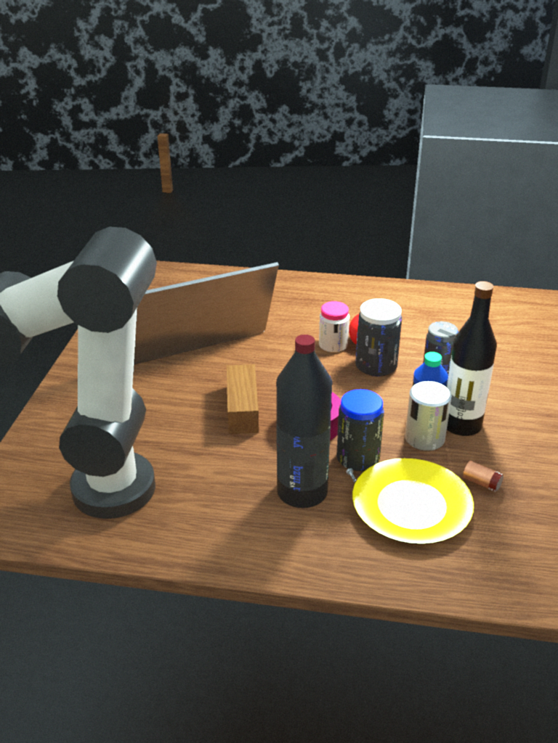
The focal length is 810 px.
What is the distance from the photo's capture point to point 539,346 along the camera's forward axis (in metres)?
1.770

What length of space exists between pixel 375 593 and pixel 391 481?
0.803 ft

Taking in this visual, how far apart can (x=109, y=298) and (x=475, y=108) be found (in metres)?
2.135

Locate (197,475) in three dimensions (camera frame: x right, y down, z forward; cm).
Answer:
(-14.4, 18.5, 143.6)

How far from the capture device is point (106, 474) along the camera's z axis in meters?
1.302

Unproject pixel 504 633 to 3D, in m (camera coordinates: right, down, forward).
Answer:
(0.331, 0.384, 1.189)

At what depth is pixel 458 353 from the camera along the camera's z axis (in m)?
1.437

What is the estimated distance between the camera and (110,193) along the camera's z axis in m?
4.550

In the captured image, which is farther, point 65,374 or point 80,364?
point 65,374

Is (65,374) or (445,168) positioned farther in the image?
(445,168)

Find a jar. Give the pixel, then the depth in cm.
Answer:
(378, 337), 161.8 cm

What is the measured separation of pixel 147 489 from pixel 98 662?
36.71 inches

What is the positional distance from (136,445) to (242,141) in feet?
11.800

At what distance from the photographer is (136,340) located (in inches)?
65.15

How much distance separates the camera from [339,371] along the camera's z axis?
1.697 meters

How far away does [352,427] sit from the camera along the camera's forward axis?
4.546 feet

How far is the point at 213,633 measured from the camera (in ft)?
7.054

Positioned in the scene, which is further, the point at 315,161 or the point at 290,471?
the point at 315,161
